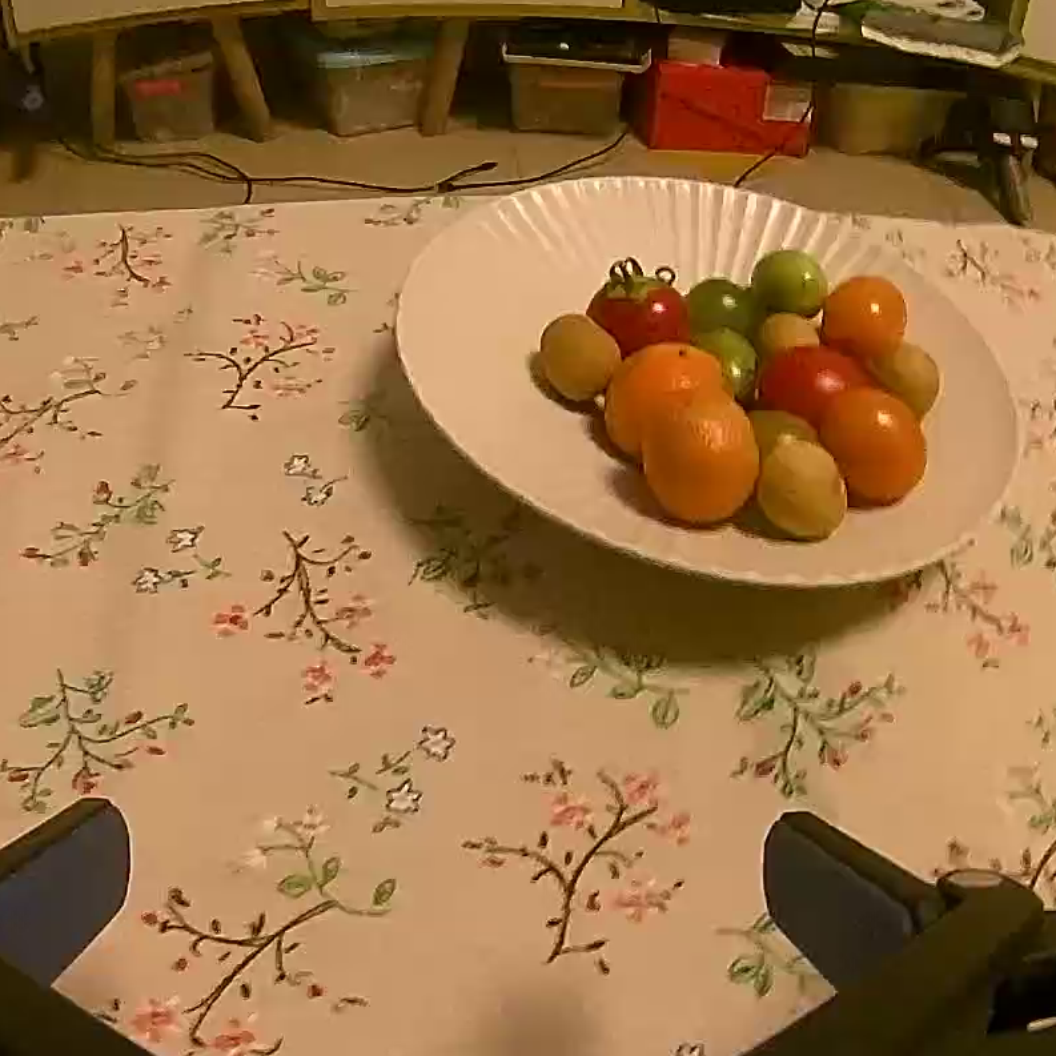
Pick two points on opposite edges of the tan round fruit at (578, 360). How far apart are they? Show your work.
Actual span ≈ 2.7 cm
Opposite edges: (545, 330), (606, 385)
Span in the image = √((606 - 545)² + (385 - 330)²) = 82 px
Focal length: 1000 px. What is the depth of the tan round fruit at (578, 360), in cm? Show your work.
Depth = focal length × actual span / span in the image = 1000 × 2.7 / 82 = 32.9 cm
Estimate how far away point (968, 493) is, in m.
0.272
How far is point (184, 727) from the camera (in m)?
0.262
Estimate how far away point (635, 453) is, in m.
0.300
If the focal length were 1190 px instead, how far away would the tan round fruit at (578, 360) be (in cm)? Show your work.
Depth = focal length × actual span / span in the image = 1190 × 2.7 / 82 = 39.2 cm
